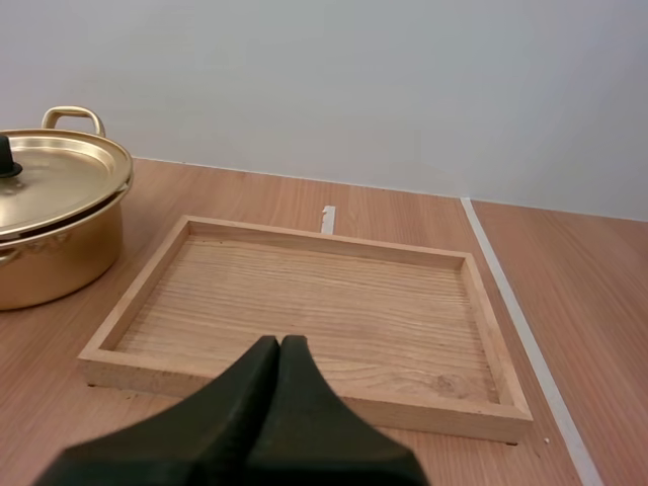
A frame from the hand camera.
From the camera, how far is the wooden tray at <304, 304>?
29.8cm.
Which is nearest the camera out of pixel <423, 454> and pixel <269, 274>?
Pixel <423, 454>.
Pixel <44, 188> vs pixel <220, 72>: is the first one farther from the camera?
No.
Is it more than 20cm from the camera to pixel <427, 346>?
Yes.
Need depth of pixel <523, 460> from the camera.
22.4cm.
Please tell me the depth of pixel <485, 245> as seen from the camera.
40.6cm.
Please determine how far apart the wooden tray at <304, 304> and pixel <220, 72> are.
27.9cm.
